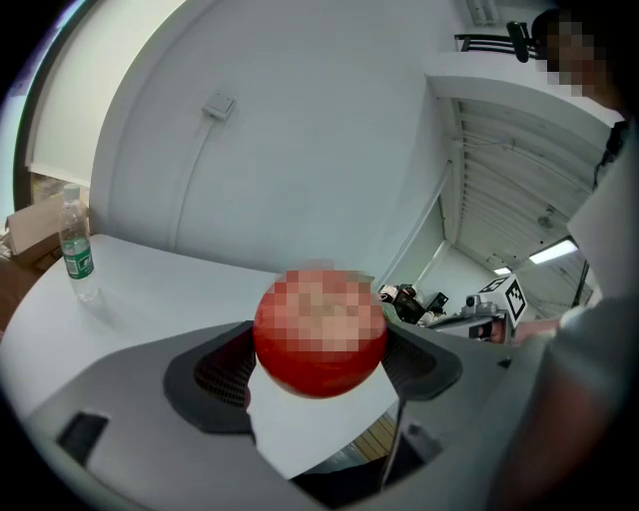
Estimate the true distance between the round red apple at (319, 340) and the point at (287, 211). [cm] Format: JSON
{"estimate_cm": 63.4}
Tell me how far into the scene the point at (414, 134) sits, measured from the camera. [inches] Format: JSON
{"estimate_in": 31.6}
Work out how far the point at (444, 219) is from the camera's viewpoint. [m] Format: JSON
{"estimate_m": 3.023}
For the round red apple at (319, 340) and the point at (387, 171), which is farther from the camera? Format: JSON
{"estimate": "point at (387, 171)"}
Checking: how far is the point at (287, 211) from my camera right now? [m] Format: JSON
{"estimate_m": 0.635}
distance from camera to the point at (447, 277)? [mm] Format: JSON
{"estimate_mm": 4472}
